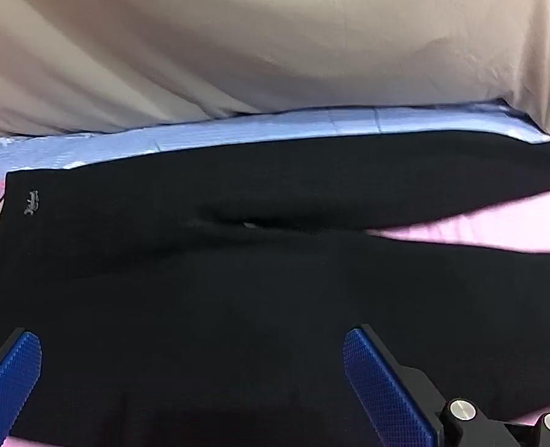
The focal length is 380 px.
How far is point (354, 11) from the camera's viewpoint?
37.8cm

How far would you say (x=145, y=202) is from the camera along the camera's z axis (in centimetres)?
36.3

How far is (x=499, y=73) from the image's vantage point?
0.47 meters

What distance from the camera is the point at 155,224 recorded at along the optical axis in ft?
1.05

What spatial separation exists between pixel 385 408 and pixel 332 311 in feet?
0.62

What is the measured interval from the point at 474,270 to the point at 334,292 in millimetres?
138

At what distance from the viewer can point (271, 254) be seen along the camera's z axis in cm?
31.6

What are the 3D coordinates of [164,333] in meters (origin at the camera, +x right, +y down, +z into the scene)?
(-0.077, 0.080, 0.256)

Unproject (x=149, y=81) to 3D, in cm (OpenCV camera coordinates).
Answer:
(-16.3, -19.3, 46.8)

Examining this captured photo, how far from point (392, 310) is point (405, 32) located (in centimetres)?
32.7

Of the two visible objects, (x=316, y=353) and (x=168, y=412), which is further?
(x=316, y=353)

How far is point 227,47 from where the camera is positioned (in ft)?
1.34

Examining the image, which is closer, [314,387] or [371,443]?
[371,443]

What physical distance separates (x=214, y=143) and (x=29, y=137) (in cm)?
33.1

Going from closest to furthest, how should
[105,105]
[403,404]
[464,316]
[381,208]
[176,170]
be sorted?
[403,404]
[464,316]
[381,208]
[176,170]
[105,105]

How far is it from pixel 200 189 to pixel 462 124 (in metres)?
0.42

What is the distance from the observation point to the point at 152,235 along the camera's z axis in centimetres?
31.4

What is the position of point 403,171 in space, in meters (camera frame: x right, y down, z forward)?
(0.151, -0.058, 0.421)

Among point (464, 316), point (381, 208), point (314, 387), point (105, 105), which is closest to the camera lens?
point (314, 387)

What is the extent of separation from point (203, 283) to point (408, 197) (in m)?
0.23

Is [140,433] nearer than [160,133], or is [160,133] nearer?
[140,433]

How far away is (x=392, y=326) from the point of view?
0.27m

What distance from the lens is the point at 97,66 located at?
436 mm
